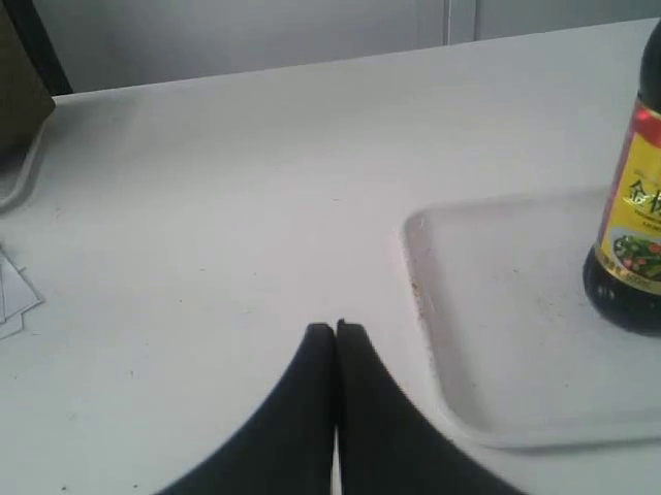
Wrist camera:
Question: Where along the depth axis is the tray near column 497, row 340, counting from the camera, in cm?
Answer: 29.7 centimetres or so.

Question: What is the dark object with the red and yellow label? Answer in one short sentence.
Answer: It is a bottle of sauce.

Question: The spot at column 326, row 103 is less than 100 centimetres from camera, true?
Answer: yes

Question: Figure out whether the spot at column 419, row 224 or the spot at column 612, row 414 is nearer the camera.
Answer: The closer one is the spot at column 612, row 414.

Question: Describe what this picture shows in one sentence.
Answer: A black gripper points over a white table, with a dark, yellow-labelled bottle standing in a pale tray on the right and some paper and part of a brown object at the left edge.

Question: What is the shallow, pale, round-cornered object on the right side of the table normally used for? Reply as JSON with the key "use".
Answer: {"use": "holding or carrying items"}

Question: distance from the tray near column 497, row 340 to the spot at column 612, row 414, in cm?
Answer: approx 6.6 centimetres

